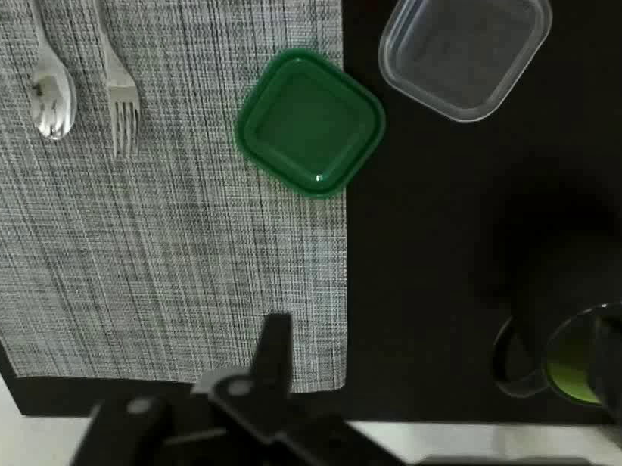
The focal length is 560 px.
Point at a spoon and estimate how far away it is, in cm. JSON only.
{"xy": [51, 89], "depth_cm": 38.7}
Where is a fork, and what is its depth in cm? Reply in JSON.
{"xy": [122, 89], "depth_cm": 39.0}
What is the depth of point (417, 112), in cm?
38.3
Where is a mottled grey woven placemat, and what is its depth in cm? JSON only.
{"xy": [135, 256], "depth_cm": 46.8}
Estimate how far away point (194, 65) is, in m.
0.379
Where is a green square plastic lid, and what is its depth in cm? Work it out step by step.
Pixel: (310, 125)
Edge pixels: (254, 87), (364, 161)
Apparent span = sqrt((364 - 254)**2 + (161 - 87)**2) = 133 px
Real span ~ 9.1 cm
Distance from the camera = focal length * real span / apparent span = 560 * 9.1 / 133 = 38.3 cm
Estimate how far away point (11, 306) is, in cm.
51.0
